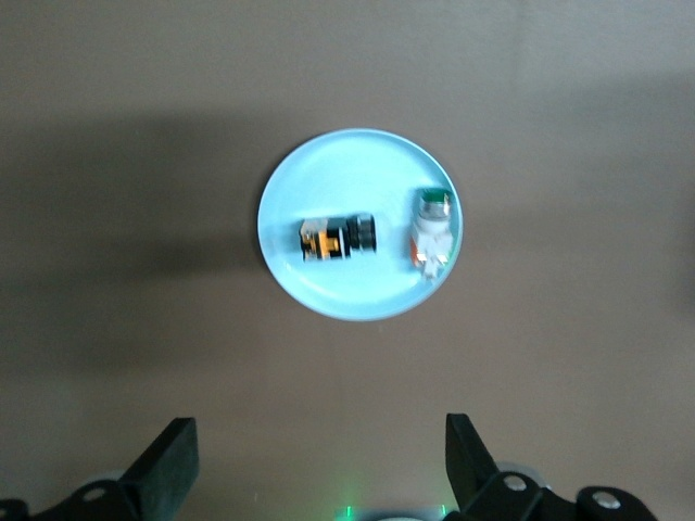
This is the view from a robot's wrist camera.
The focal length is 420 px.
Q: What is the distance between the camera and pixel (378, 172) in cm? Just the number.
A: 37.3
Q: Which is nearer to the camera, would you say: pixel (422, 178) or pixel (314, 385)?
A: pixel (422, 178)
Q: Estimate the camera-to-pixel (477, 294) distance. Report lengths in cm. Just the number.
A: 43.1
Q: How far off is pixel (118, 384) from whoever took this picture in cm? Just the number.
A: 48.7
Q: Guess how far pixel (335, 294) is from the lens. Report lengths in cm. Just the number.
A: 42.8
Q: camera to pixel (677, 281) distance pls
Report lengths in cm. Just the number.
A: 42.2
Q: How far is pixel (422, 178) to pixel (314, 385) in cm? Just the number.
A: 26.5
